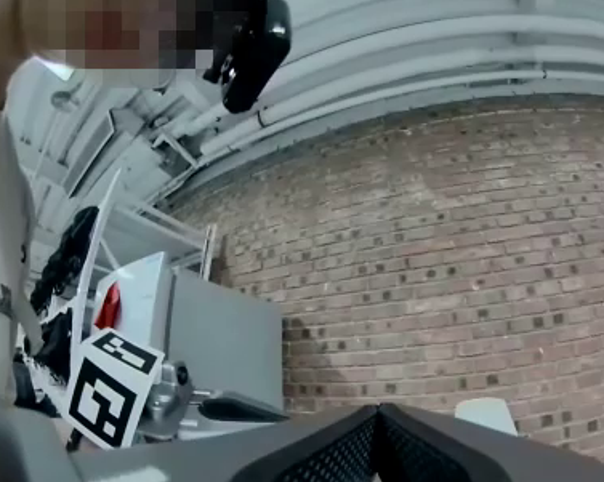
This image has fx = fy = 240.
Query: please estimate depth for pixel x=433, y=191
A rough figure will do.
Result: 93 centimeters
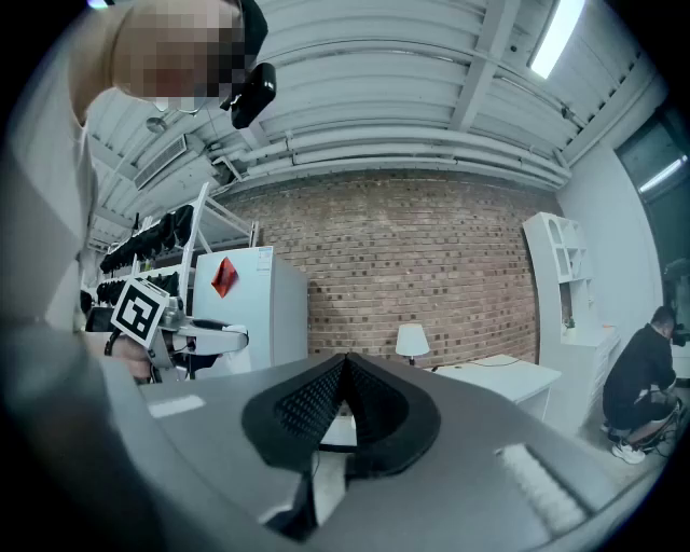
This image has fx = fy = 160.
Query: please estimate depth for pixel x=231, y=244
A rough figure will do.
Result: 137 centimeters
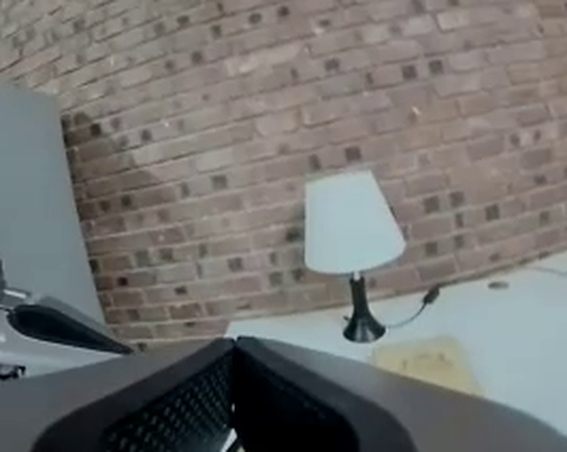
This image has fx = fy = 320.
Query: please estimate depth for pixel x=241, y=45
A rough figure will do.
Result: 76 centimeters
